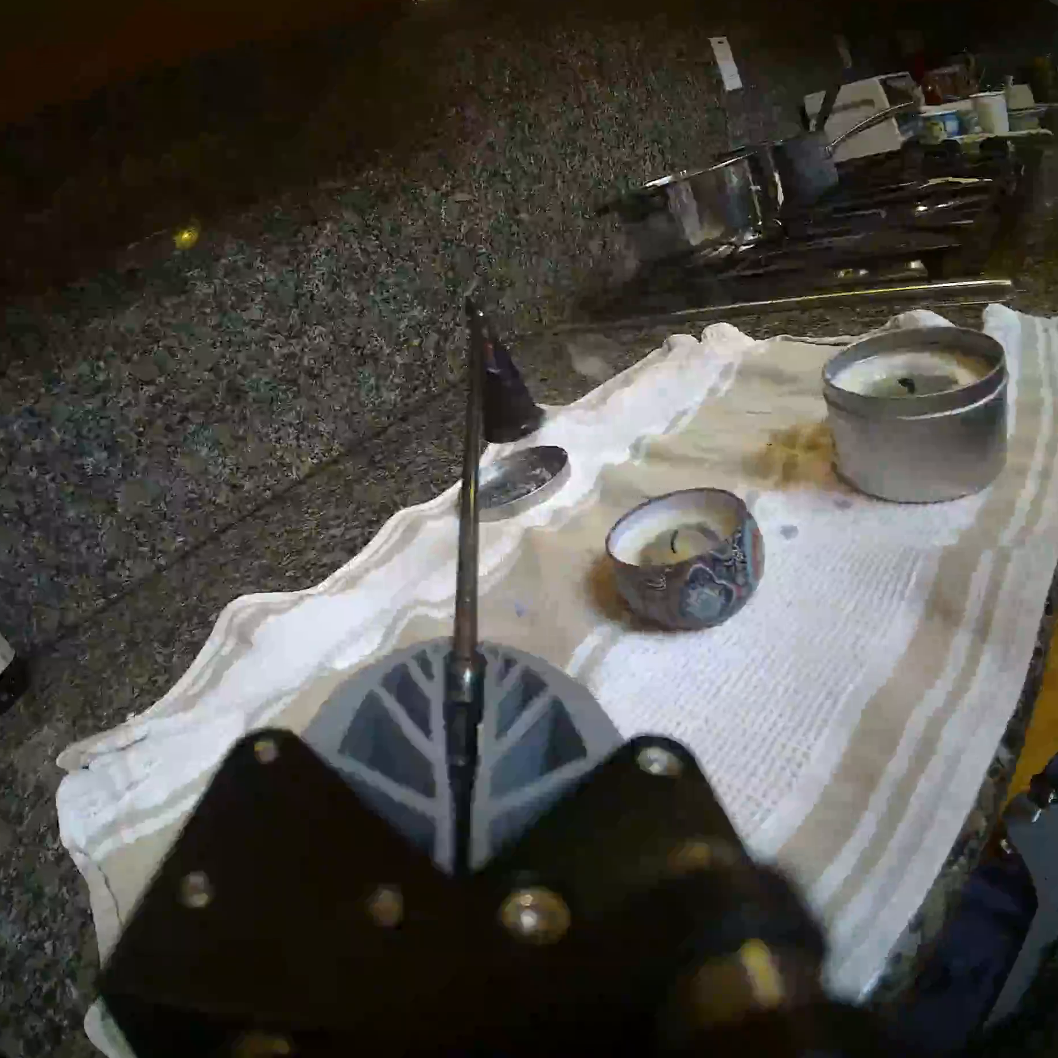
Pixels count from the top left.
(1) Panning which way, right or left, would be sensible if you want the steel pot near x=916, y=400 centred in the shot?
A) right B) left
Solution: A
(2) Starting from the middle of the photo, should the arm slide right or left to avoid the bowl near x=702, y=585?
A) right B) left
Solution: B
